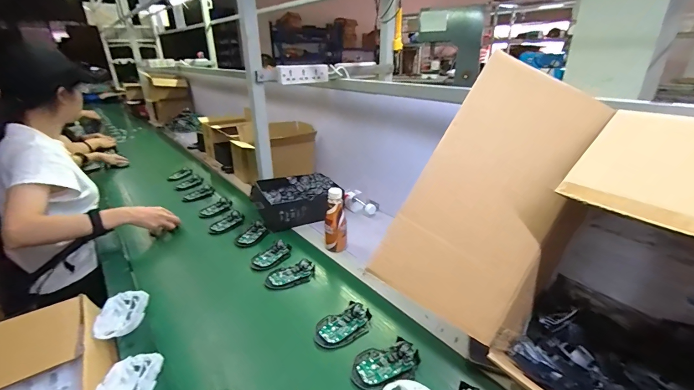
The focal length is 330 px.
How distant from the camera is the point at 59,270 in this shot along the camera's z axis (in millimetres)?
893

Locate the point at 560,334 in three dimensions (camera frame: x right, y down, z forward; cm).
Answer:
(29.1, 19.0, 44.5)

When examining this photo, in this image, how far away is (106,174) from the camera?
149.0 cm

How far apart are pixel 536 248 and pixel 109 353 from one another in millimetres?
697

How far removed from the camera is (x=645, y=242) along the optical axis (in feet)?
1.475

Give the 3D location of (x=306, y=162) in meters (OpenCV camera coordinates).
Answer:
(-0.224, -0.178, 1.816)

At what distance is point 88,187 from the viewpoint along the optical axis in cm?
96.1

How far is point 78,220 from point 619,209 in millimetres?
1064

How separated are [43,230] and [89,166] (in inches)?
30.90

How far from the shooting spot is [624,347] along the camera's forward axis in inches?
17.06

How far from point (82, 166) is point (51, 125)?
1.451 feet

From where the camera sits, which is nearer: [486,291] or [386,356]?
[486,291]

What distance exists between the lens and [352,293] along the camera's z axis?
71.2cm

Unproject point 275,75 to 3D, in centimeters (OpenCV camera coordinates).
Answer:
(-20.6, -34.4, 94.3)

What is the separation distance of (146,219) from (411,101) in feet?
2.906

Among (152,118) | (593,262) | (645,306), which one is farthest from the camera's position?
(152,118)

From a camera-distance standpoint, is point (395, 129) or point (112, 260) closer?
point (112, 260)

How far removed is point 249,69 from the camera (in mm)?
952

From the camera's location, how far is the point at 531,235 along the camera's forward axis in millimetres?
415

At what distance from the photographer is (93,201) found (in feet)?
3.217

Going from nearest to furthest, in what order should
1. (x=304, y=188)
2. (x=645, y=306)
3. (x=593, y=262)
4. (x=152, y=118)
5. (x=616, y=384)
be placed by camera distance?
(x=616, y=384)
(x=645, y=306)
(x=593, y=262)
(x=304, y=188)
(x=152, y=118)

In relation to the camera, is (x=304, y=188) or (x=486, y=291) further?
(x=304, y=188)

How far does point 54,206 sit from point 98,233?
191 millimetres
